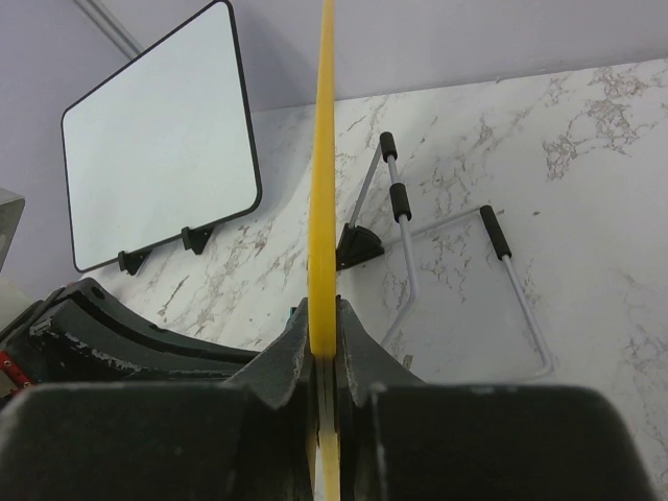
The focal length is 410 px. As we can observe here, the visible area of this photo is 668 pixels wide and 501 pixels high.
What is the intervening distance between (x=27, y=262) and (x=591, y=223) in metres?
0.880

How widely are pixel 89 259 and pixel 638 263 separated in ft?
2.393

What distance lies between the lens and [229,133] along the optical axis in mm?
525

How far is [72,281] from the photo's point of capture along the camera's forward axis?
804 mm

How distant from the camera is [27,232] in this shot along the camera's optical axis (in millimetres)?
742

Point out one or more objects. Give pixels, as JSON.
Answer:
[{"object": "wire stand", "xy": [399, 201]}]

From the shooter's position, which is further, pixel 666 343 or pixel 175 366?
pixel 666 343

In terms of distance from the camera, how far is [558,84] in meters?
0.383

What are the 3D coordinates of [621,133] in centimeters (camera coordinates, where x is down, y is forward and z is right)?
(-9.2, 31.4, 22.5)

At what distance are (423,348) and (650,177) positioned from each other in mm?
198

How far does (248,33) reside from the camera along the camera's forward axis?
599mm

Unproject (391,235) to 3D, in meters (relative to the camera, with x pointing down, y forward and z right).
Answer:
(-0.015, 0.383, 0.056)

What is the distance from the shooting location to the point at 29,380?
0.145 m

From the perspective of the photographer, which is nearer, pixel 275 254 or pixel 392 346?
pixel 392 346

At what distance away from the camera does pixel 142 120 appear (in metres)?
0.614

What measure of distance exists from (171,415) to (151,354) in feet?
0.553

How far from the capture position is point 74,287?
19.0 centimetres

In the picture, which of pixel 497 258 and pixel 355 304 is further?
pixel 355 304
